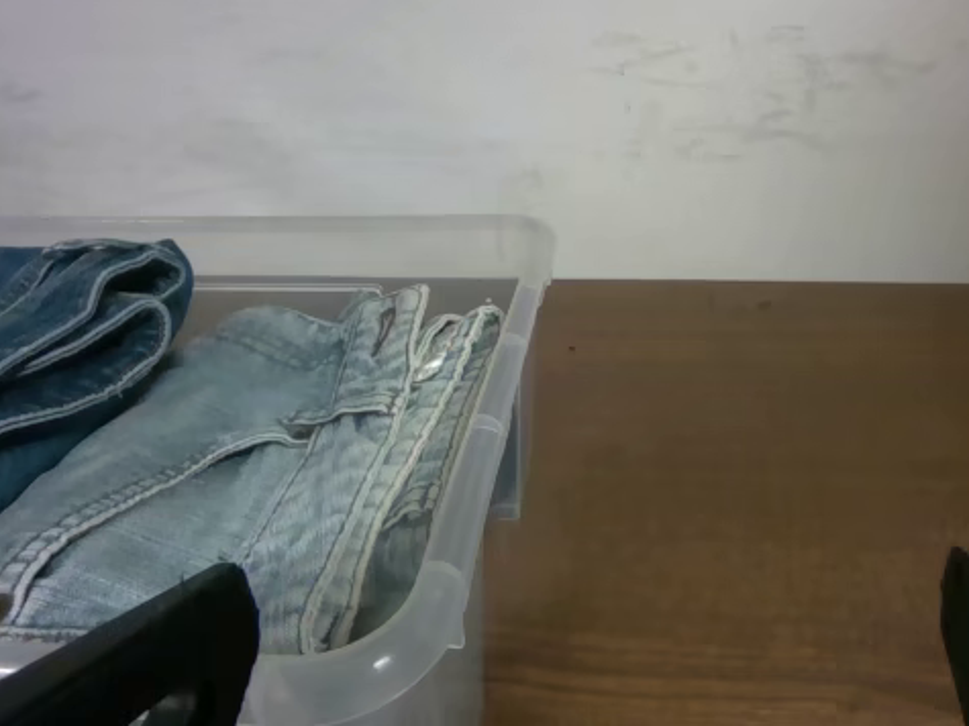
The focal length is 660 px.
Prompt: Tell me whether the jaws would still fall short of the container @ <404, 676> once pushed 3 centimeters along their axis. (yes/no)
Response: no

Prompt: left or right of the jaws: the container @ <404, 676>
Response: left

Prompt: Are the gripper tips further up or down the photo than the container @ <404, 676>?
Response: up

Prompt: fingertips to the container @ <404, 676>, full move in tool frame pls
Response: 3.1 centimeters left / 3.6 centimeters down / 1.7 centimeters forward

